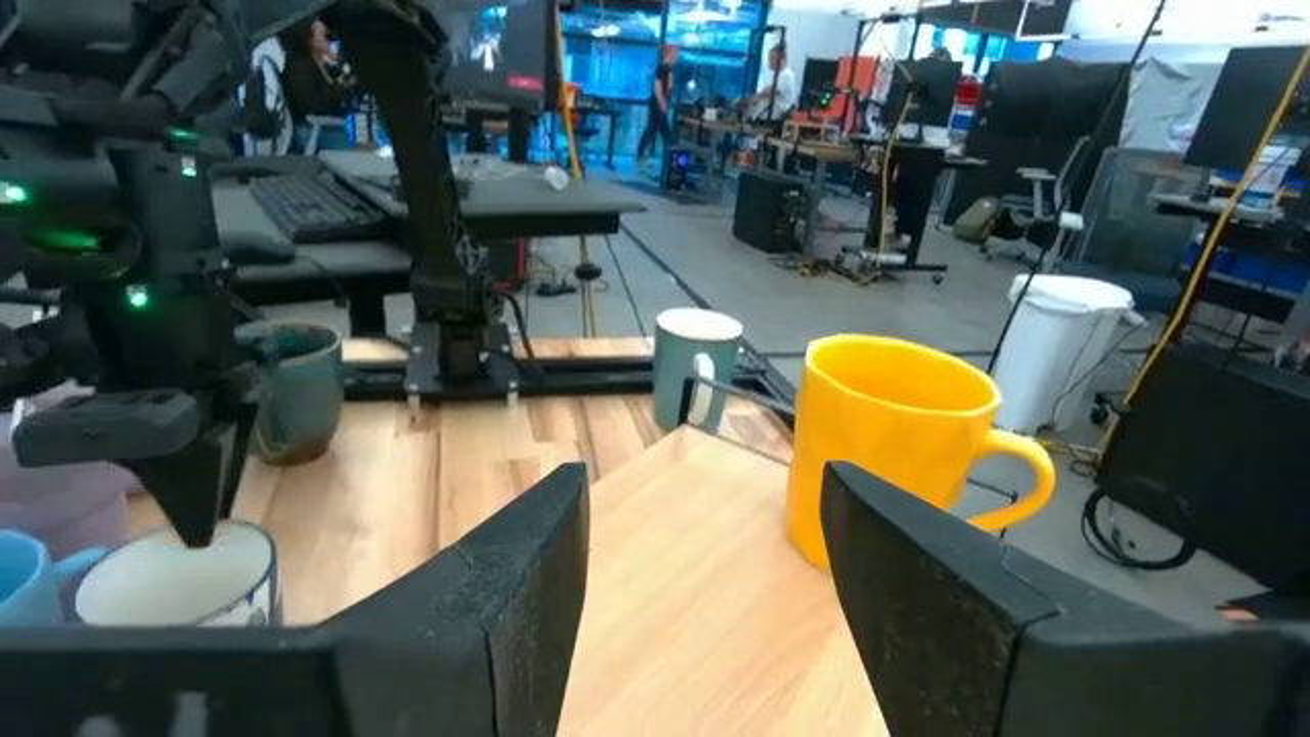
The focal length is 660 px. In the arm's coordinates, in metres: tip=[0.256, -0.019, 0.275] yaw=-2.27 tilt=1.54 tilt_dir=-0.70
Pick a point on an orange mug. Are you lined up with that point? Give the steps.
Orange mug: pixel (901, 451)
Going straight down, the gripper lands: below the picture
Offset right in the picture ~ 0.104 m
Offset up in the picture ~ 0.154 m
Picture right, in the arm's axes = (cos(yaw), sin(yaw)) = (cos(-2.27), sin(-2.27)) = (-0.644, -0.765)
Picture up, in the arm's axes = (-sin(yaw), cos(yaw)) = (0.765, -0.644)
Move = offset right * picture right + offset up * picture up = 0.104 * (-0.644, -0.765) + 0.154 * (0.765, -0.644) = (0.051, -0.179) m
Target = tip + move = (0.256, -0.019) + (0.051, -0.179) = (0.307, -0.198) m
Distance to move = sqrt(0.051**2 + (-0.179)**2) = 0.186 m
Lined up (within 0.02 m)? 0.186 >= 0.02, so no
